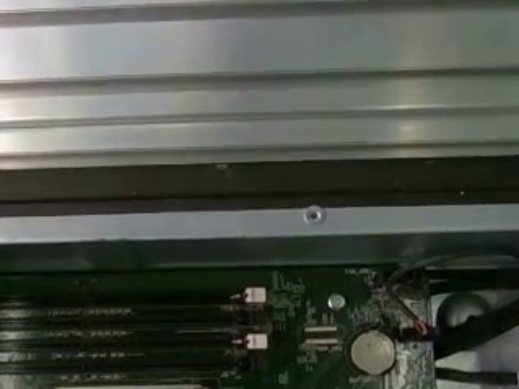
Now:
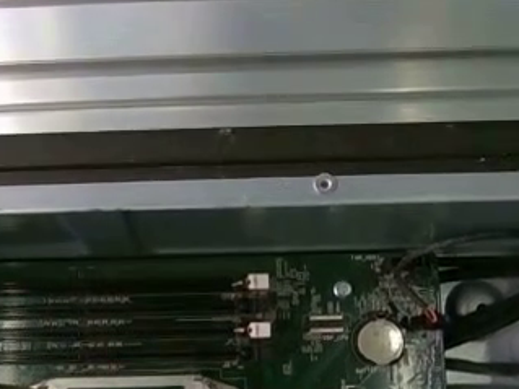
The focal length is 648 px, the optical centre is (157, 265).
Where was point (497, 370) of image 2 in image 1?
[486, 379]
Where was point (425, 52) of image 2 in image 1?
[417, 71]
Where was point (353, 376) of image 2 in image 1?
[347, 386]
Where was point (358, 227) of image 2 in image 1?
[350, 245]
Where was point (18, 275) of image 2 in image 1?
[24, 288]
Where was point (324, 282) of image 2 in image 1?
[319, 294]
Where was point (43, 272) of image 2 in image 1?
[47, 285]
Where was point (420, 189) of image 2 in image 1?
[403, 221]
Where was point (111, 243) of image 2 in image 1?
[113, 258]
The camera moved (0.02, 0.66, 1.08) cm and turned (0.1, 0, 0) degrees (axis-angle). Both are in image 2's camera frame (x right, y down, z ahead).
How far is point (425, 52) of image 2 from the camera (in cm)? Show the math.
Same point in image 1: (417, 71)
Lens distortion: small
Corrected for the turn = (417, 71) rotated by (-0.1, 0, 0) degrees = (417, 72)
Shift in y = 72 - 52 = 20 px
Pixels from centre = 72 - 265 = -193 px
Depth = (focal length * move down - pixels from centre * move ahead) / shift = (648 * 0.66 - (-193) * 1.08) / 20 = (427.68 - (-208.44)) / 20 = 636.12 / 20 = 31.8 cm
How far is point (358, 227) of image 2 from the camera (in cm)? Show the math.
Same point in image 1: (350, 245)
Lens distortion: small
Corrected for the turn = (350, 245) rotated by (-0.1, 0, 0) degrees = (350, 246)
Shift in y = 246 - 227 = 19 px
Pixels from centre = 246 - 265 = -19 px
Depth = (focal length * move down - pixels from centre * move ahead) / shift = (648 * 0.66 - (-19) * 1.08) / 19 = (427.68 - (-20.52)) / 19 = 448.2 / 19 = 23.6 cm
